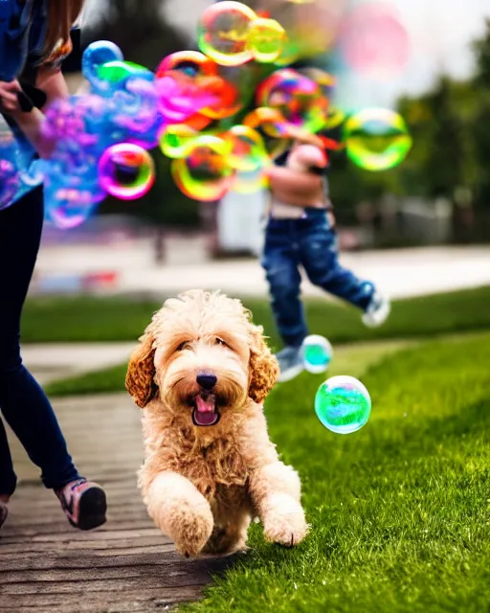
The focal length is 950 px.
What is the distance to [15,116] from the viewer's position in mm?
3693

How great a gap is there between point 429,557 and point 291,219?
11.5 ft

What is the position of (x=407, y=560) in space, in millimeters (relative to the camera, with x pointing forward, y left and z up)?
(3121, -532, -833)

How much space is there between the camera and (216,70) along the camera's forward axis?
6828mm

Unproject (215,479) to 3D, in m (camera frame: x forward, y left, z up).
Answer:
(3.42, 0.10, -0.62)

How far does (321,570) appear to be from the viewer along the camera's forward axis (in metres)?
3.17

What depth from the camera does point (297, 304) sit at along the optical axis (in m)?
6.57

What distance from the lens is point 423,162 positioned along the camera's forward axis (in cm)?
3538

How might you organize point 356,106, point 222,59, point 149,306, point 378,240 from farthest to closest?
point 378,240
point 149,306
point 356,106
point 222,59

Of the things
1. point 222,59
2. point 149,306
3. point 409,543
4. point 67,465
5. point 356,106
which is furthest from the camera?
point 149,306

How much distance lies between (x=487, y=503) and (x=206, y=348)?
4.20 ft

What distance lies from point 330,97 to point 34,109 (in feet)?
12.8

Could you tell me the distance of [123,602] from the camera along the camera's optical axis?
3.19m

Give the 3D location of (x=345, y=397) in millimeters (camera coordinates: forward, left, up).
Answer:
(4277, -449, -406)

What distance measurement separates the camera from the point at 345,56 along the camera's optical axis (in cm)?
862

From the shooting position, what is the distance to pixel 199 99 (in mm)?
6406

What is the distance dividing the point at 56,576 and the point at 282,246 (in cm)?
339

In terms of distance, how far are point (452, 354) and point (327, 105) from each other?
2414 millimetres

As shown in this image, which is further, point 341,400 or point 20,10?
point 341,400

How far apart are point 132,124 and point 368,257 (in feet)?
73.2

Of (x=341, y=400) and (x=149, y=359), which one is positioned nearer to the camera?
(x=149, y=359)

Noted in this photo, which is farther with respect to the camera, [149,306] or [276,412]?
[149,306]

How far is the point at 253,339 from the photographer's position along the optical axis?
3.42 meters
